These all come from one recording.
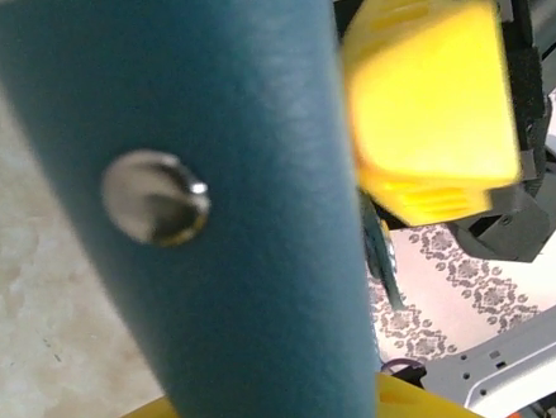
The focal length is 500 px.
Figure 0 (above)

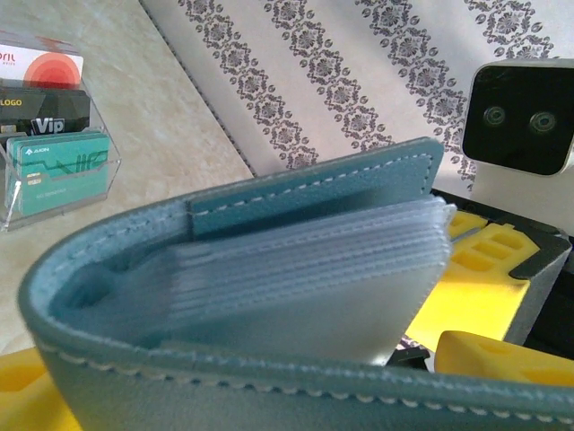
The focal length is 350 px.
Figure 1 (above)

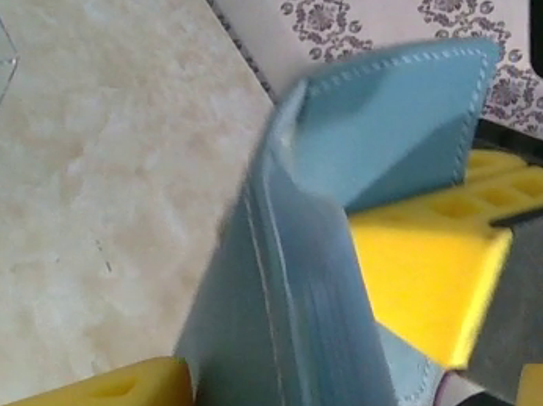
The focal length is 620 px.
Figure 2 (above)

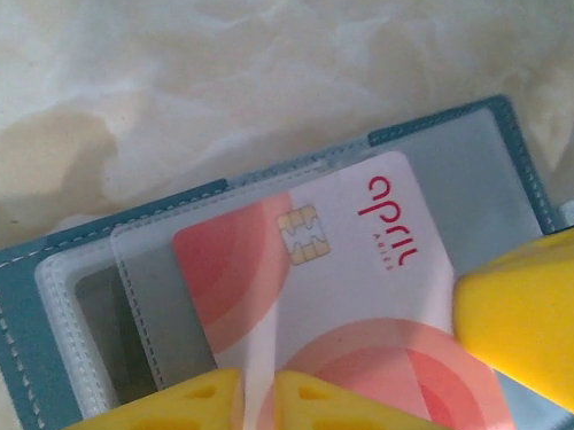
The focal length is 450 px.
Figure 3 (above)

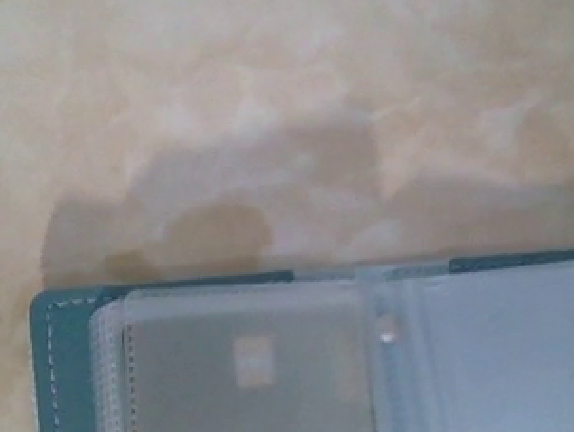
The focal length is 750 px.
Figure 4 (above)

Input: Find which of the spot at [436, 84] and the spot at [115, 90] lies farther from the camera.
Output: The spot at [436, 84]
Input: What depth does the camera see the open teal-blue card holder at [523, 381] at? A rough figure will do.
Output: About 0.18 m
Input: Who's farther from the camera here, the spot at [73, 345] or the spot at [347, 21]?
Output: The spot at [347, 21]
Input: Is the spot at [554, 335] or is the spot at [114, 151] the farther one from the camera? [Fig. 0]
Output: The spot at [554, 335]
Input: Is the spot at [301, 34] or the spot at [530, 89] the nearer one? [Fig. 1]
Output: The spot at [530, 89]
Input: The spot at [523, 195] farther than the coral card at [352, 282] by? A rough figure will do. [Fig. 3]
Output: About 0.05 m
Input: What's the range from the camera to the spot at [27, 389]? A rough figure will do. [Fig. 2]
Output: About 0.31 m
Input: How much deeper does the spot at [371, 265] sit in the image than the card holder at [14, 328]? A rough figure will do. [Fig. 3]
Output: About 0.02 m
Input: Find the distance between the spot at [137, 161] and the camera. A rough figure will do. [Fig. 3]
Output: About 0.10 m
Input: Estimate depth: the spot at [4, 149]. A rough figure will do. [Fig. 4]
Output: About 0.16 m
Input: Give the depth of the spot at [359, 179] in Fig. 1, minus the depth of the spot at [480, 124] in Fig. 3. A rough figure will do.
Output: -0.09 m
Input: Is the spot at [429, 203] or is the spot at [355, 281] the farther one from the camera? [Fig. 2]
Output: The spot at [429, 203]
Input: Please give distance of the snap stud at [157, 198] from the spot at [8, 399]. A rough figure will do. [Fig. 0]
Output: About 0.34 m
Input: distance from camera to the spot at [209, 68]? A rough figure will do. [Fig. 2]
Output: About 0.58 m
